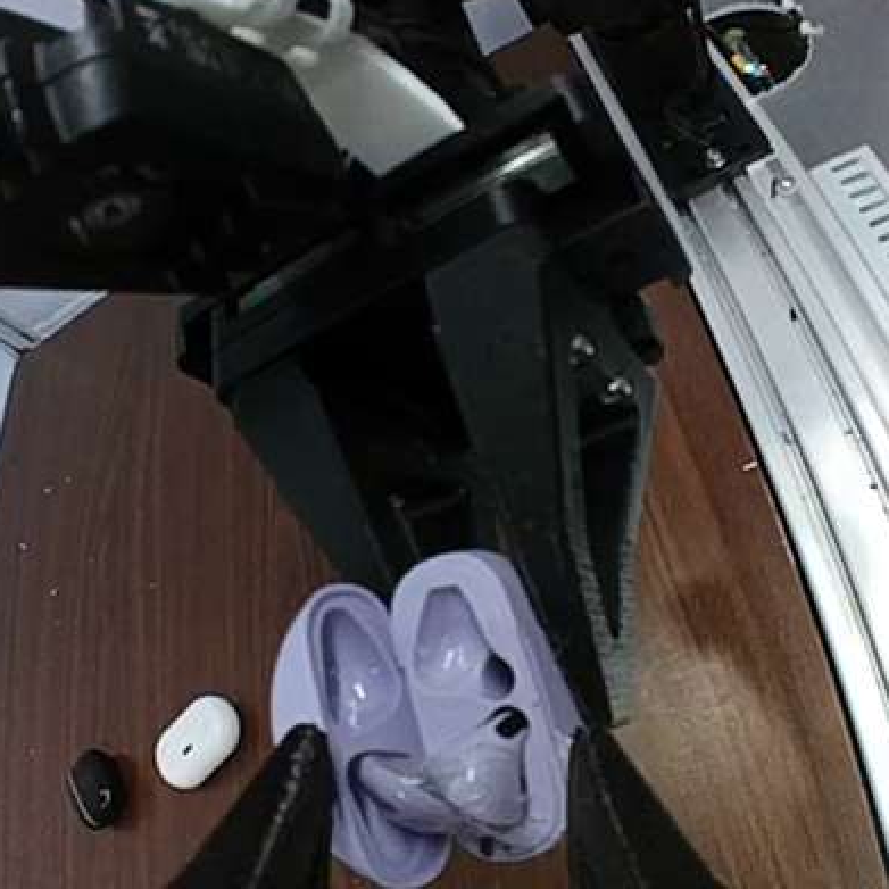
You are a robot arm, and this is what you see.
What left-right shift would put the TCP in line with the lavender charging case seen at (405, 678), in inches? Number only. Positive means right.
-0.3
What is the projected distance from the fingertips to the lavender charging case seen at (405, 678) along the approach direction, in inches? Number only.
0.7
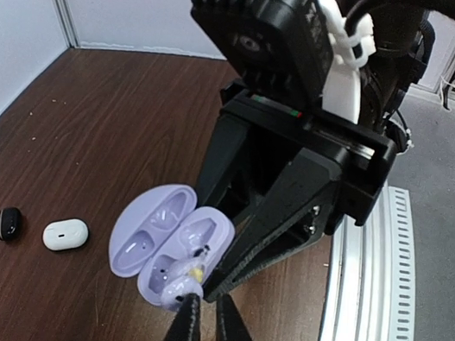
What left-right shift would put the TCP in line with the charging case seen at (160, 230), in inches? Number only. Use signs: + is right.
-0.8
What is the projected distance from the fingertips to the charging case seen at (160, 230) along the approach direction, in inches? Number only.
1.2
